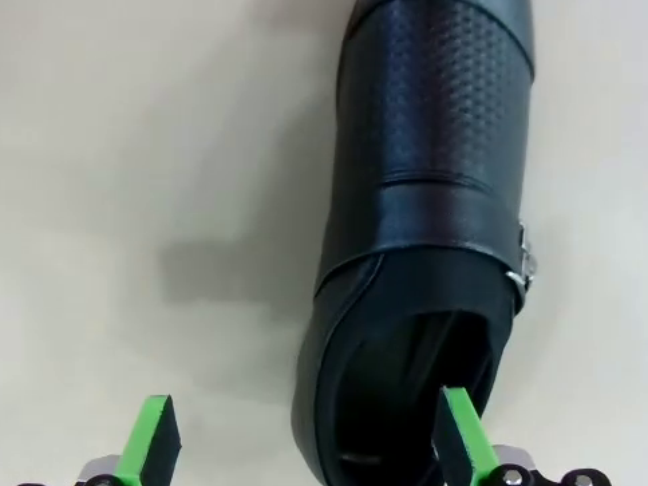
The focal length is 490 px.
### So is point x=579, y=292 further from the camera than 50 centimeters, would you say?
no

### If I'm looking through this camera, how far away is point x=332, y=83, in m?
I'd estimate 0.209 meters.

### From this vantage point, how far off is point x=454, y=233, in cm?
14.2 centimeters.

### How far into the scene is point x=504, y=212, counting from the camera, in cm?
The depth is 15.5 centimeters.

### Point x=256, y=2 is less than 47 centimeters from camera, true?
yes

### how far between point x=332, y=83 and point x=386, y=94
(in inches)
Around 2.1 inches.

